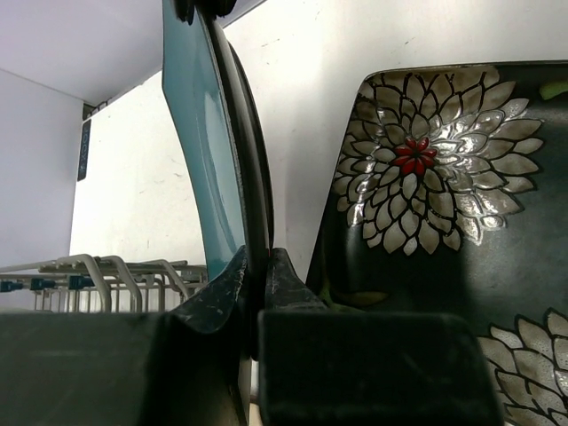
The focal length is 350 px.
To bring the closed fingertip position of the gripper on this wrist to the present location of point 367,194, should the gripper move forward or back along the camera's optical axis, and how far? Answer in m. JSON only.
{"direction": "forward", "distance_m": 0.112}

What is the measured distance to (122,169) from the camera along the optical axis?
51.5cm

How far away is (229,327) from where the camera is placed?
0.068m

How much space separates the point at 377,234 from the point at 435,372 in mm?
232

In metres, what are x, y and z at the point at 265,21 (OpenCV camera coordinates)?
(-0.012, -0.208, 0.370)

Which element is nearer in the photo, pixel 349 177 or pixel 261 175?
pixel 261 175

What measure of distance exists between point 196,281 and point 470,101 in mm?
269

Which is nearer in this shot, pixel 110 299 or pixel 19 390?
pixel 19 390

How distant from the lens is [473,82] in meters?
0.217

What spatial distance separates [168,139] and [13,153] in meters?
0.295

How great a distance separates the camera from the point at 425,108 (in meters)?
0.240

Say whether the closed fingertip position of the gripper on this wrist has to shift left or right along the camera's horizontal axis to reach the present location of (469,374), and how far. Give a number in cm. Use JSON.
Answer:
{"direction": "right", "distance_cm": 2.2}

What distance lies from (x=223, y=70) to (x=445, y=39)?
21.6 centimetres

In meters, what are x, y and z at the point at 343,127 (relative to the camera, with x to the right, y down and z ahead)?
(0.056, -0.075, 0.294)

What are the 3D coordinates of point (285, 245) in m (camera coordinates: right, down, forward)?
(0.007, 0.026, 0.316)

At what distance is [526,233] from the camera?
201 millimetres

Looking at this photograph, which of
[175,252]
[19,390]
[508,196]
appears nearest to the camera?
[19,390]

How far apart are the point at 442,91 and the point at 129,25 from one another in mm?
432

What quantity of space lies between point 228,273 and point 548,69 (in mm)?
212

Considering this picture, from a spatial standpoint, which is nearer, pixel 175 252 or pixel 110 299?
pixel 110 299

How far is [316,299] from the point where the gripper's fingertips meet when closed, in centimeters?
6.2

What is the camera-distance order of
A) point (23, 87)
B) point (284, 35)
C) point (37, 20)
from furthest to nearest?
point (23, 87) > point (37, 20) > point (284, 35)

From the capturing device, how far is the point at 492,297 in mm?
207

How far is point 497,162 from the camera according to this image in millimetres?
214

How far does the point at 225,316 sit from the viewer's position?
76mm

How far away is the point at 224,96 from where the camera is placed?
0.354 ft

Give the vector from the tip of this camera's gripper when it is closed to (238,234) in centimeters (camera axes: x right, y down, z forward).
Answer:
(-1.3, -0.8, 1.3)
